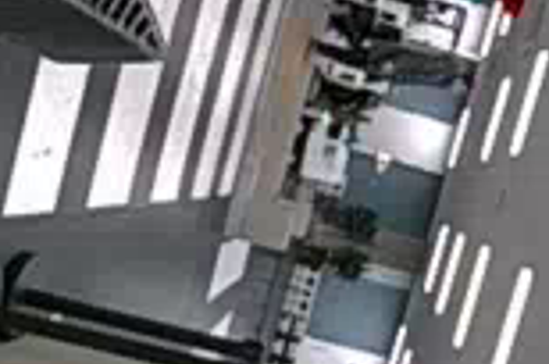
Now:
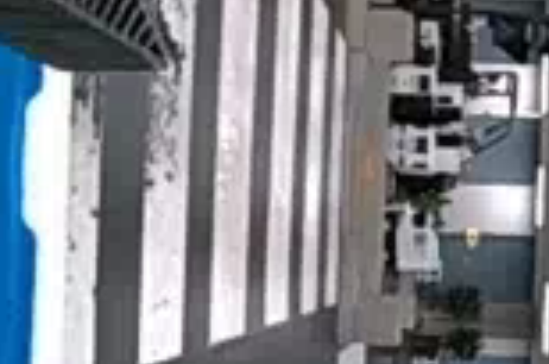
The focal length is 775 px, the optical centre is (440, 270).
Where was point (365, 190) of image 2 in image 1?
[286, 87]
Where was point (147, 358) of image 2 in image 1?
[15, 207]
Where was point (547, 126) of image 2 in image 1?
[482, 70]
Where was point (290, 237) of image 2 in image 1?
[197, 117]
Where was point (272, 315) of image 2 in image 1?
[160, 192]
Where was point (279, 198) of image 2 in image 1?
[194, 74]
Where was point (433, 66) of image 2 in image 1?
out of view
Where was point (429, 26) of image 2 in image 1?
out of view
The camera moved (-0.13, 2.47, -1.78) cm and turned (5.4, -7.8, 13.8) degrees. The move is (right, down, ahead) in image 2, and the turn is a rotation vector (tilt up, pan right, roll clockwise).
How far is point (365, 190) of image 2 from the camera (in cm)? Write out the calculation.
Match in image 1: (286, 87)
Lens distortion: small
With the camera's turn undone = (286, 87) rotated by (-5.4, 7.8, -13.8) degrees = (365, 193)
Disparity in y = 193 − 190 = 3 px, too small to triangulate
Estimated depth ≈ 665.1 cm
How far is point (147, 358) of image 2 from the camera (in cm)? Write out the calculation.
Match in image 1: (15, 207)
Lens distortion: small
With the camera's turn undone = (15, 207) rotated by (-5.4, 7.8, -13.8) degrees = (148, 366)
Disparity in y = 366 − 358 = 8 px, too small to triangulate
Estimated depth ≈ 255.7 cm
